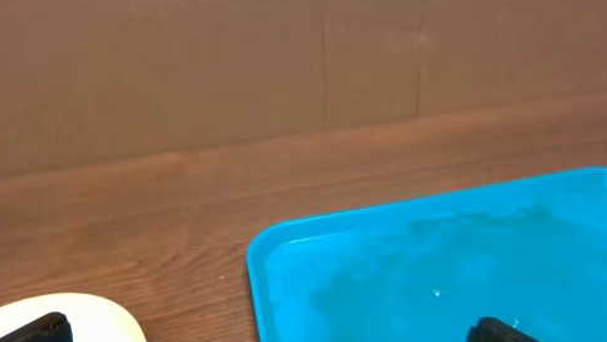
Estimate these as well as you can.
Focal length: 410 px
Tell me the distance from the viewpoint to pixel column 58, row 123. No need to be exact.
55 cm
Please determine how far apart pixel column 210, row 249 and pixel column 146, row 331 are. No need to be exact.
10 cm
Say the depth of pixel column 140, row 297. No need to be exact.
34 cm
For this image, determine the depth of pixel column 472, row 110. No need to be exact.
66 cm
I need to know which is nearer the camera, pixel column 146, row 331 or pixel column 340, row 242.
pixel column 146, row 331
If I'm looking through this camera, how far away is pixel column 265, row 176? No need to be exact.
51 cm
